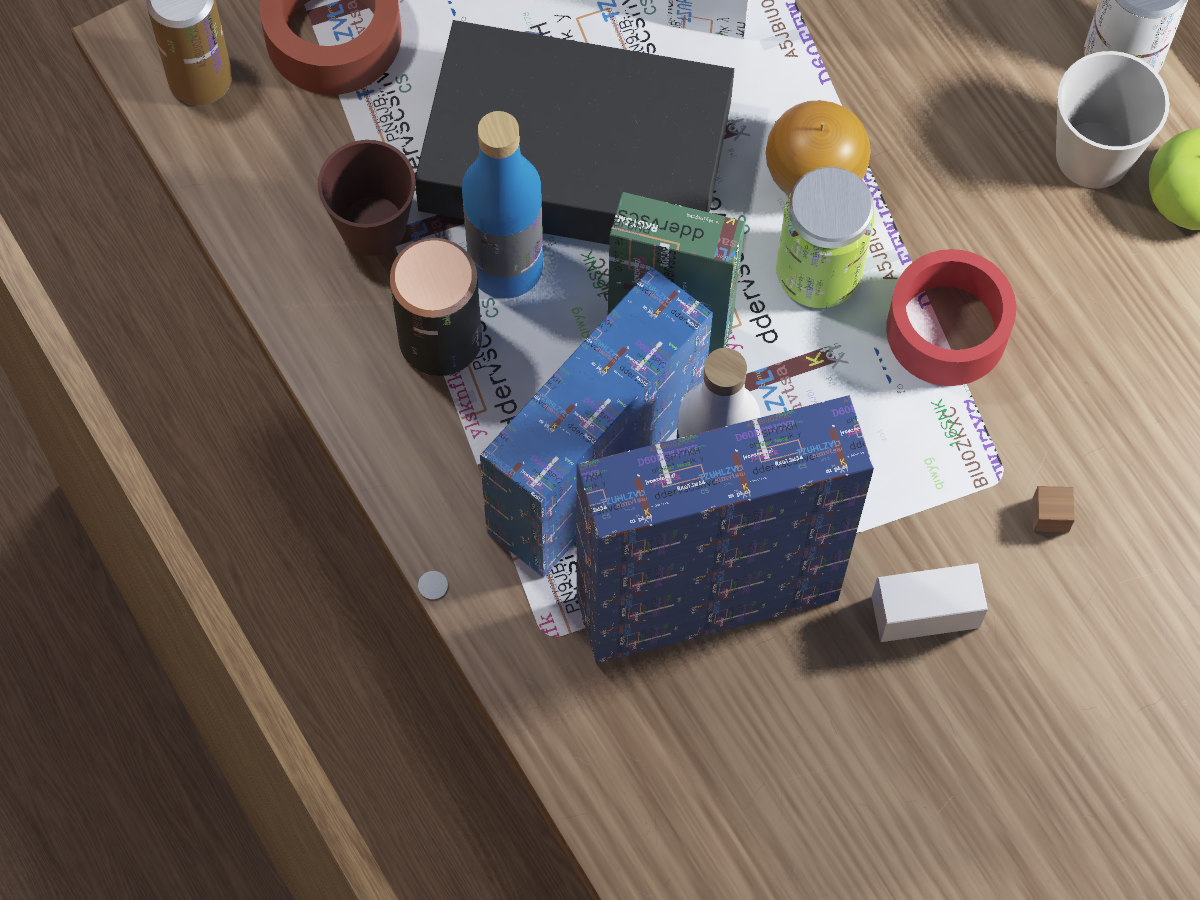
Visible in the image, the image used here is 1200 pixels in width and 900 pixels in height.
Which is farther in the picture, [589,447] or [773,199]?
[773,199]

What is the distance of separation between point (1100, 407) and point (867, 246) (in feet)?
0.75

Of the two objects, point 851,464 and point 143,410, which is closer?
point 851,464

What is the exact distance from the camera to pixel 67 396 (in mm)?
1814

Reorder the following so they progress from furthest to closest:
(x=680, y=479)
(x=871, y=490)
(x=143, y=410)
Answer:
(x=143, y=410) → (x=871, y=490) → (x=680, y=479)

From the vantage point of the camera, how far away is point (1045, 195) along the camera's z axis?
230.3 centimetres

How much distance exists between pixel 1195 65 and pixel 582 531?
1.60 metres

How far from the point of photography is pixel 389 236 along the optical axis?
224.2 centimetres

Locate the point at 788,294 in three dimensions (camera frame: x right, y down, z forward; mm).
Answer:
(150, -124, 2260)

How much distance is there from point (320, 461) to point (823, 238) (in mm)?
1117

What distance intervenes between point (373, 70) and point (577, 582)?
0.48 metres

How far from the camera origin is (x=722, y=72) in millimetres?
2275

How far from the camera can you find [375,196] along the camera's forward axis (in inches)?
90.26

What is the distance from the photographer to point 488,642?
2162 millimetres

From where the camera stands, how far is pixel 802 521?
197.4cm

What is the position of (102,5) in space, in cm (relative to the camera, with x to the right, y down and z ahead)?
(-58.8, -52.5, 335.3)

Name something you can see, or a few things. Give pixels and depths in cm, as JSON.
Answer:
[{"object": "box", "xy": [593, 416], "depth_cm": 205.0}]

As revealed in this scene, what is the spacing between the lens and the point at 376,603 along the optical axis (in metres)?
3.08
